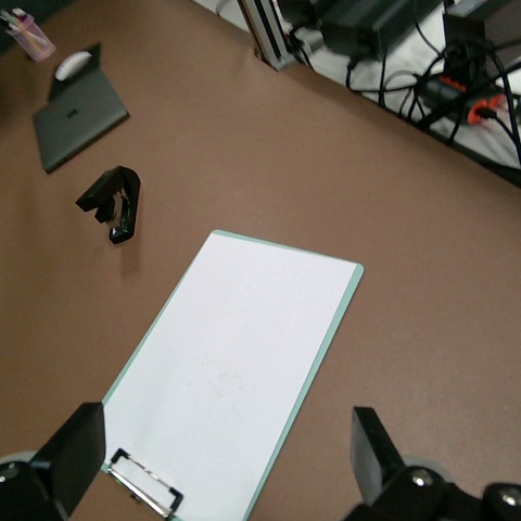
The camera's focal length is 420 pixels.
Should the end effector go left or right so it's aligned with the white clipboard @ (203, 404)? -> Left.
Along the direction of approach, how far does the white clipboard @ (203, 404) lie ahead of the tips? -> 0.257 m.
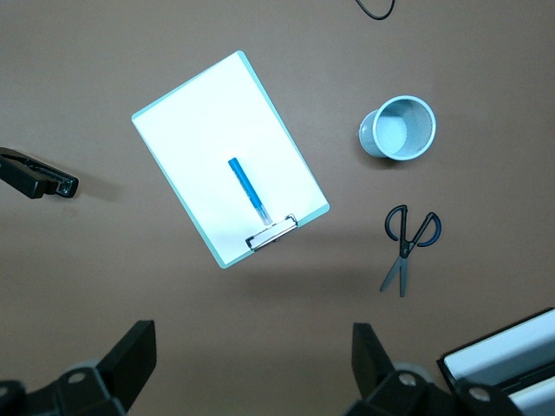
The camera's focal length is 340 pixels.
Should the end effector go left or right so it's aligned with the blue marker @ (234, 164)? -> Left.
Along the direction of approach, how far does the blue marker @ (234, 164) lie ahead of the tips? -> 0.413 m.
